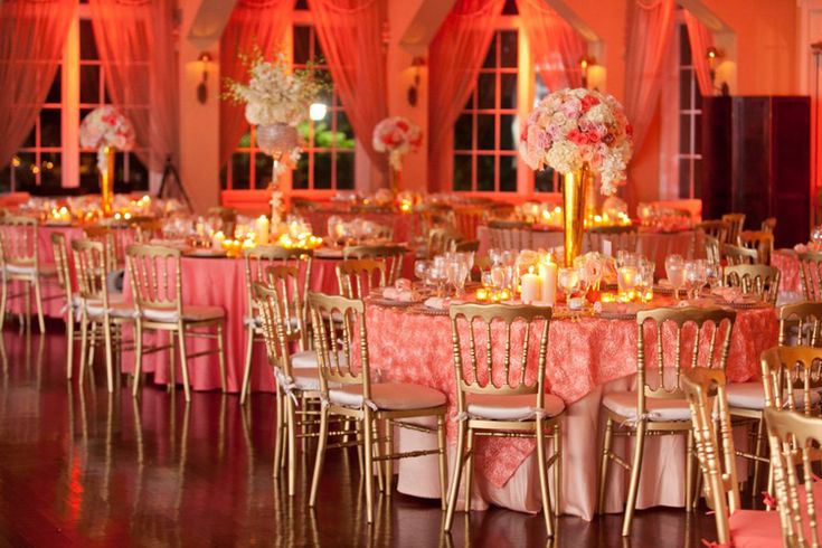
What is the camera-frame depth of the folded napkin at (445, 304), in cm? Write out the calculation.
Opposite edges: (424, 300), (462, 303)
Physical span parallel to the image plane ≈ 16.4 cm
Span in pixels = √((462 - 424)² + (303 - 300)²) = 38 px
Focal length ≈ 1450 px
Depth = focal length · physical span / span in pixels = 1450 · 16.4 / 38 = 625.8 cm
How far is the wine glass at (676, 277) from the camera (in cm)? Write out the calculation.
Opposite edges: (675, 254), (675, 299)
Physical span parallel to the image plane ≈ 21.0 cm
Span in pixels = 299 - 254 = 45 px
Depth = focal length · physical span / span in pixels = 1450 · 21.0 / 45 = 676.7 cm
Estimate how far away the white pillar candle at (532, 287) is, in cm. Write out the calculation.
Opposite edges: (530, 273), (530, 304)
Physical span parallel to the image plane ≈ 13.7 cm
Span in pixels = 304 - 273 = 31 px
Depth = focal length · physical span / span in pixels = 1450 · 13.7 / 31 = 640.8 cm
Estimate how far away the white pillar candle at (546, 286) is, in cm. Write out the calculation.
Opposite edges: (548, 261), (548, 306)
Physical span parallel to the image plane ≈ 19.7 cm
Span in pixels = 306 - 261 = 45 px
Depth = focal length · physical span / span in pixels = 1450 · 19.7 / 45 = 634.8 cm
